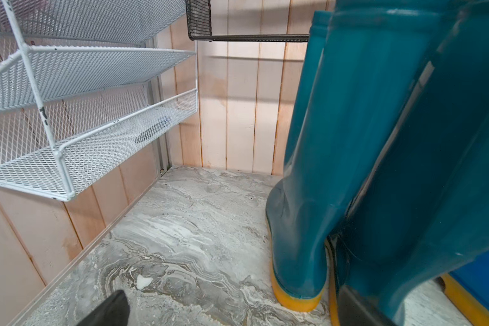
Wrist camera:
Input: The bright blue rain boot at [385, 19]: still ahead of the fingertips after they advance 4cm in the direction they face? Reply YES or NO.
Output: YES.
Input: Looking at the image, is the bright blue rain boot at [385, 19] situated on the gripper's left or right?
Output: Right.
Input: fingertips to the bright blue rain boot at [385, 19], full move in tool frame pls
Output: 6.8cm to the right; 10.3cm up; 5.3cm forward.
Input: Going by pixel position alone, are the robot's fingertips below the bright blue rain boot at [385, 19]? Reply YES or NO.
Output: YES.
